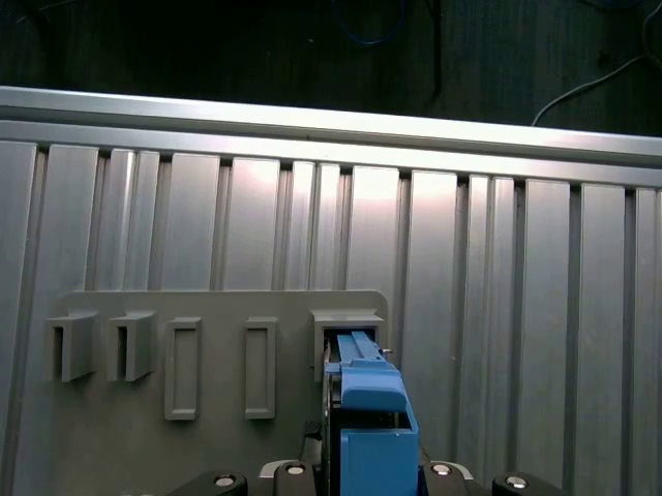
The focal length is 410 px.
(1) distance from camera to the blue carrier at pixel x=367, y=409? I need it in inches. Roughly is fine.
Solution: ~4 in.
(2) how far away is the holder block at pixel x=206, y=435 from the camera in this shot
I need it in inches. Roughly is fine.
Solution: ~10 in.
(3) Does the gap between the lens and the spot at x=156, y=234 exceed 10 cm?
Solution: Yes.
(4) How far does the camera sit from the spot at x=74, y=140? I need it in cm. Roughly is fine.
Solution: ~26 cm.
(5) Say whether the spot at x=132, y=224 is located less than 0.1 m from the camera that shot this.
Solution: No.
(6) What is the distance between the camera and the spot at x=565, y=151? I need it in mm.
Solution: ~281 mm.
